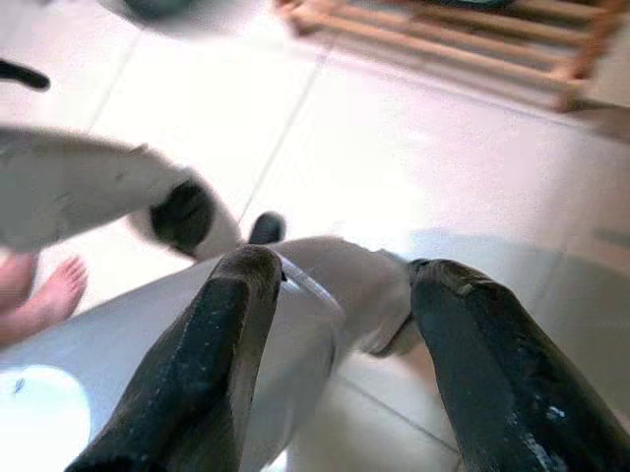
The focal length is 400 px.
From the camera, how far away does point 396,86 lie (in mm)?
726

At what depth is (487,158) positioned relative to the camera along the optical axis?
64.8 centimetres

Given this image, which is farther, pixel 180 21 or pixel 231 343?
pixel 180 21

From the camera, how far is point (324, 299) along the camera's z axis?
7.90 inches

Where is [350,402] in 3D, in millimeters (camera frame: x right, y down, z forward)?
(59, 286, 661)

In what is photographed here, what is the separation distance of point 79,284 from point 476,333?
3.460 feet

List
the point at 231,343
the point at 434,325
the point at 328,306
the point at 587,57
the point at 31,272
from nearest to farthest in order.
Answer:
the point at 231,343
the point at 434,325
the point at 328,306
the point at 587,57
the point at 31,272

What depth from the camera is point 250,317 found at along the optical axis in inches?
2.88

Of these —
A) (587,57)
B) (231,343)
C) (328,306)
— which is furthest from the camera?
(587,57)

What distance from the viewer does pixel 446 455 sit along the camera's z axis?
1.961ft

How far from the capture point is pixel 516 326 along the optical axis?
66 mm

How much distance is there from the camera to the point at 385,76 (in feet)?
2.418

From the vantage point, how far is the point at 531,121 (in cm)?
63.3

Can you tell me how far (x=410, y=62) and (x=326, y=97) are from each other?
16.8 centimetres

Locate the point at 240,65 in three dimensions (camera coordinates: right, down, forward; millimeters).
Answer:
(-164, -363, 872)

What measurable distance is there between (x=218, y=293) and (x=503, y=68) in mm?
734

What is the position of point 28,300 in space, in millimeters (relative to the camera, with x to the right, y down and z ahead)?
(-640, 155, 882)

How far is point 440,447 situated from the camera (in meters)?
0.604

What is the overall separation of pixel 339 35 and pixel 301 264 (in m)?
0.704

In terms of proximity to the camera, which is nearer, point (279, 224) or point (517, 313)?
point (517, 313)

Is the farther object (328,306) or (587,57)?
(587,57)

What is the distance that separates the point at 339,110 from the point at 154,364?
2.445 feet
